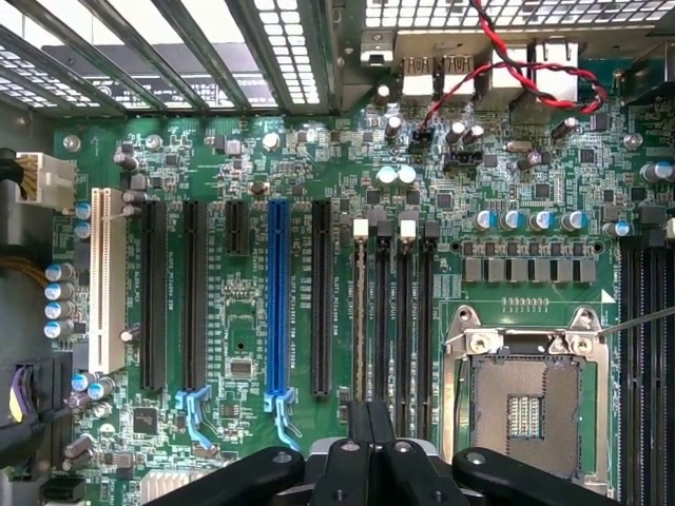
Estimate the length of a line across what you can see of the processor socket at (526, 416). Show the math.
Real span ~ 4.9 cm
Opposite edges: (472, 416), (577, 417)
Span in pixels = sqrt((577 - 472)**2 + (417 - 416)**2) = 105 px
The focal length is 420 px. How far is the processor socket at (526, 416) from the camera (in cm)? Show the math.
Distance from the camera = focal length * real span / span in pixels = 420 * 4.9 / 105 = 19.6 cm
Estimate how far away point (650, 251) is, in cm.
18.8
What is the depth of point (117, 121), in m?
0.205
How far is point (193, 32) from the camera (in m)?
0.131
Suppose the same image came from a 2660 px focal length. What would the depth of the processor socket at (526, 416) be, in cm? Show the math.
Distance from the camera = focal length * real span / span in pixels = 2660 * 4.9 / 105 = 124.1 cm
